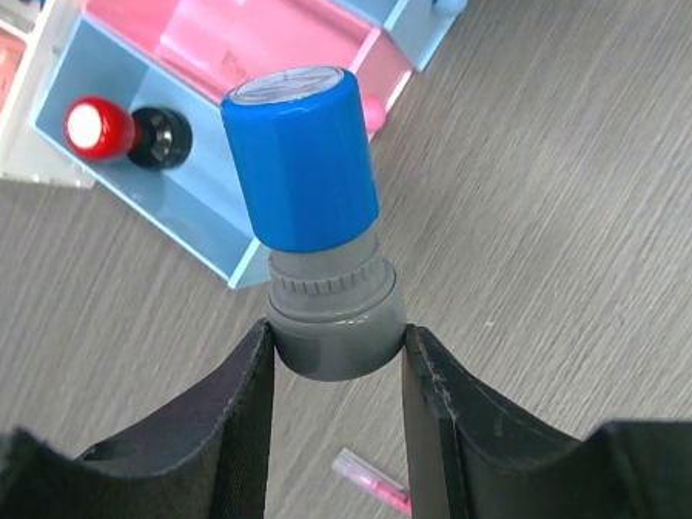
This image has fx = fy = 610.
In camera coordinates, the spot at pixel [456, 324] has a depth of 35.4cm.
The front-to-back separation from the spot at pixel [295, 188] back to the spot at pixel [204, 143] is 28.4cm.
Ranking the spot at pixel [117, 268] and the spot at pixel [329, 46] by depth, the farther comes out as the spot at pixel [117, 268].
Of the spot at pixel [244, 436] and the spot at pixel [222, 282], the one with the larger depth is the spot at pixel [222, 282].
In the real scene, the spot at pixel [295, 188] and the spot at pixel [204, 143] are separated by 30.3cm, point to point.
